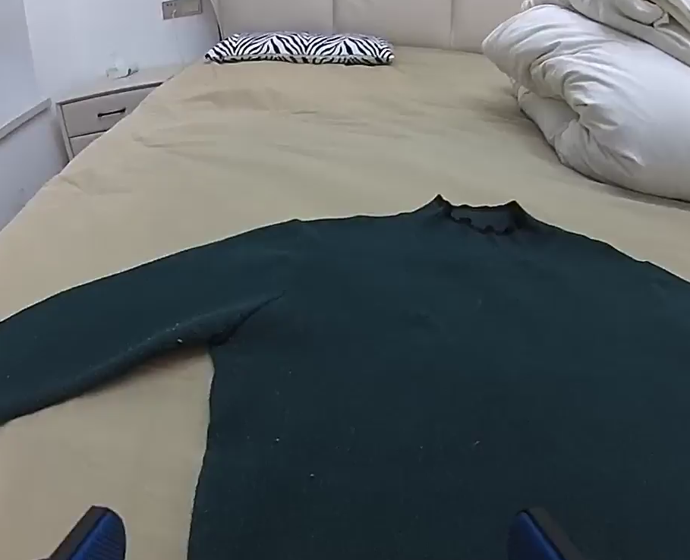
Q: 22 inches — is the zebra-print pillow closer than that to the camera?
A: No.
Q: Locate a nightstand with one point.
A: (102, 111)
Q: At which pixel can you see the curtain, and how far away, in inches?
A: Not in this picture.
Q: what is distance of the bundled white duvet to the camera
Roughly is fine.
A: 21 inches.
Q: Where in the image can you see the beige bed?
A: (238, 152)
